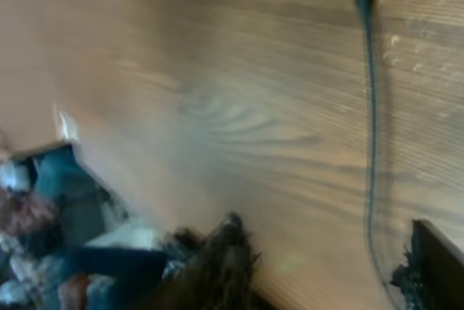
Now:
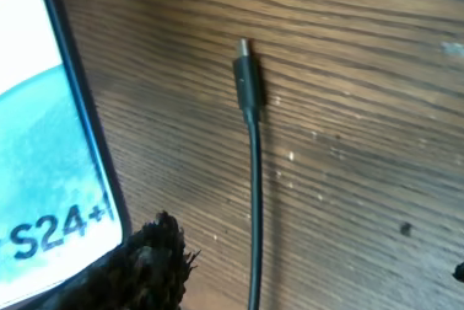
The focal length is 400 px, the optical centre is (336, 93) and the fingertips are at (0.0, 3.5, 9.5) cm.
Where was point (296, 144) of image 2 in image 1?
[397, 29]
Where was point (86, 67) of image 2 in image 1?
out of view
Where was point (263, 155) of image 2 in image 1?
[373, 43]
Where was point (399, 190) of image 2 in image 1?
out of view
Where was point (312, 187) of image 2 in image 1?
[411, 59]
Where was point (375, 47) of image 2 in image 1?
out of view
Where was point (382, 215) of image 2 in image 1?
[462, 72]
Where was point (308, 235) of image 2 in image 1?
[411, 95]
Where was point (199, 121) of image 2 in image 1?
[328, 24]
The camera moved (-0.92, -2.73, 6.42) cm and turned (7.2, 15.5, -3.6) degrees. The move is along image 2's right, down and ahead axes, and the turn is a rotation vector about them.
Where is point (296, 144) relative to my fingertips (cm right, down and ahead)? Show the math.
In image 1: (397, 29)
Lens distortion: small
Without the rotation = (397, 29) rotated by (-7.2, -15.5, 3.6) degrees = (290, 81)
Disparity in y = 81 - 144 = -63 px
Pixels from centre = 81 - 93 = -12 px
Depth = (focal length * move down - pixels from centre * move ahead) / disparity = (400 * (-2.73) - (-12) * 6.42) / (-63) = (-1092 - (-77.04)) / (-63) = -1014.96 / (-63) = 16.1 cm
Right of the camera = (x - centre x) * depth / focal length = (296 - 336) * 16.1 / 400 = -1.6 cm
Down from the camera = (y - centre y) * depth / focal length = (144 - 93) * 16.1 / 400 = 2.1 cm
Offset = (right, down, depth) - fingertips = (-1.6, 2.1, 16.1) - (0.0, 3.5, 9.5) = (-1.6, -1.4, 6.6) cm
If I closed now, would that point be between the fingertips? no
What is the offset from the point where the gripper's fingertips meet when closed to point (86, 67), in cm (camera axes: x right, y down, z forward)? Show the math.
In image 1: out of view, so can't triangulate
Depth by eye ~ 21.1 cm
Right of the camera = (x - centre x) * depth / focal length = (86 - 336) * 21.1 / 400 = -13.2 cm
Down from the camera = (y - centre y) * depth / focal length = (67 - 93) * 21.1 / 400 = -1.4 cm
Offset = (right, down, depth) - fingertips = (-13.2, -1.4, 21.1) - (0.0, 3.5, 9.5) = (-13.2, -4.9, 11.6) cm
If I closed now, would that point be between the fingertips? no
